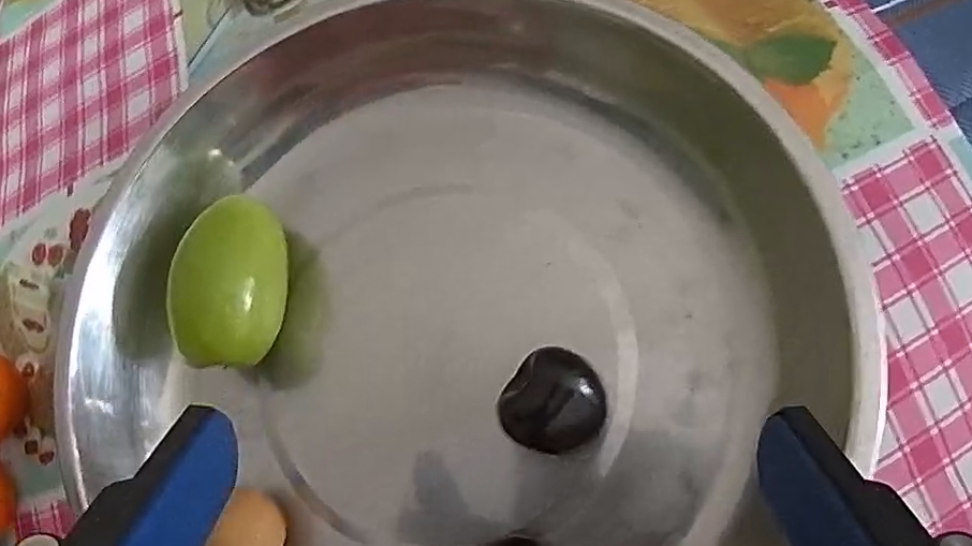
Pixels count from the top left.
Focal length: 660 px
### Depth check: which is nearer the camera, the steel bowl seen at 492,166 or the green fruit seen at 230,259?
the green fruit

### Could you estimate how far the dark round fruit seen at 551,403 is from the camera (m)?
0.158m

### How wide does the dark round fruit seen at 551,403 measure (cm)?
2.6cm

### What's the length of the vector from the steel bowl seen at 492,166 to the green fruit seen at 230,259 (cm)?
8.5cm

